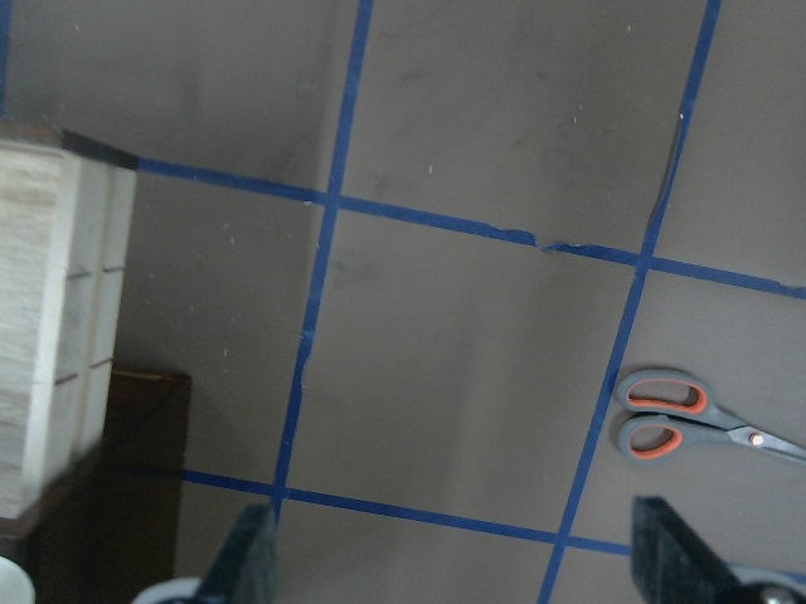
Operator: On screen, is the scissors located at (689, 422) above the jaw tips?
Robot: Yes.
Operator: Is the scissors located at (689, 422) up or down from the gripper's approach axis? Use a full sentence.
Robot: In the gripper frame, pointing straight at the scissors located at (689, 422) requires the gripper to move down.
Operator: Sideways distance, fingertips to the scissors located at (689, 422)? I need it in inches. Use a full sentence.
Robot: The side-to-side move that centers the gripper on the scissors located at (689, 422) is 8.5 in right.
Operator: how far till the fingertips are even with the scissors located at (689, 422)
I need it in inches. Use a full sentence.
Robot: Only counting the approach direction, the scissors located at (689, 422) are forward of the fingertip plane by 12.3 in.
